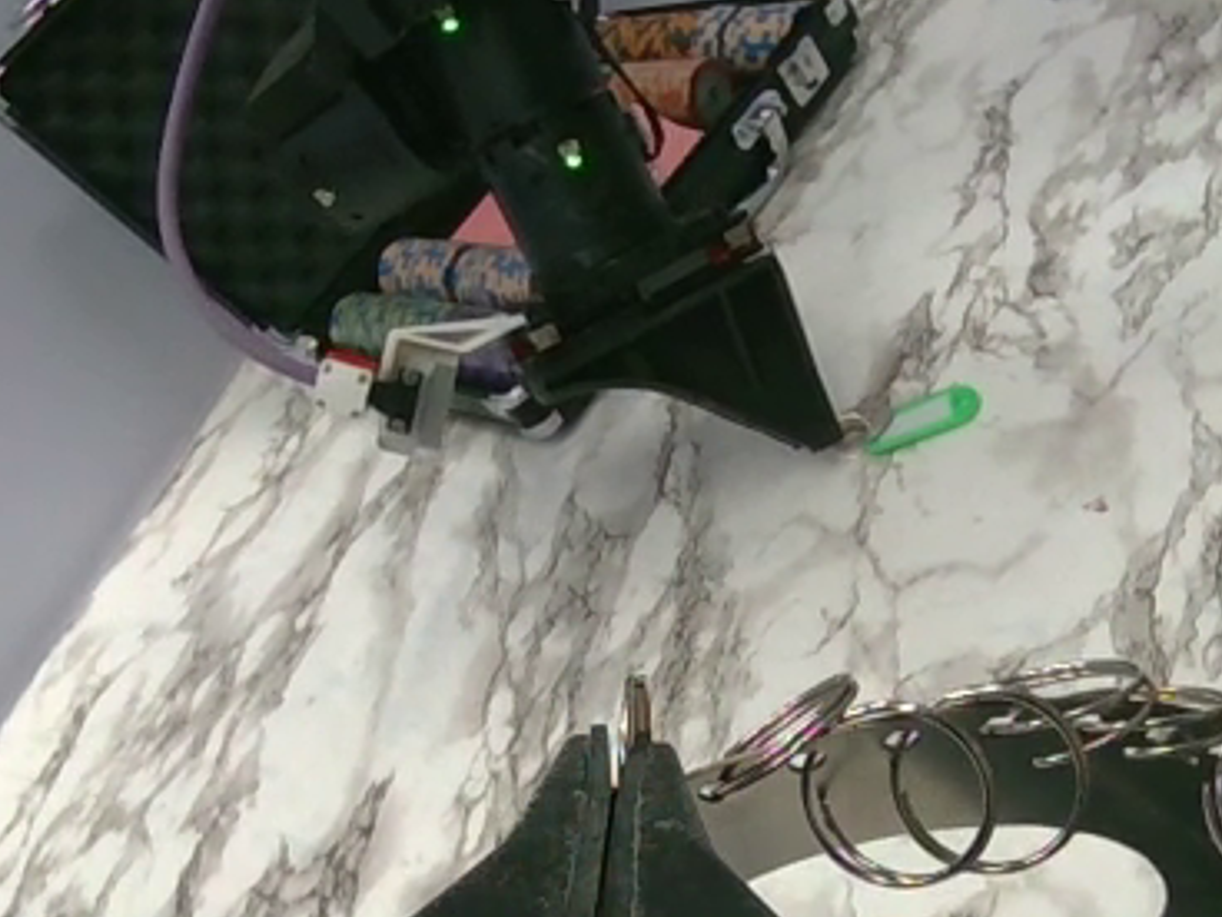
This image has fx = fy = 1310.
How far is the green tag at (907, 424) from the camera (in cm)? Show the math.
Actual size: about 4.6 cm
Endpoints: (867, 441), (978, 397)
Apparent size = sqrt((978 - 867)^2 + (441 - 397)^2) = 119 px
Distance from the camera = focal length * actual size / apparent size = 1310 * 4.6 / 119 = 50.6 cm
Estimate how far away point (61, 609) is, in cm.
77.9
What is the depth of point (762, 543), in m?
0.52
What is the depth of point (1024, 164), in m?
0.58
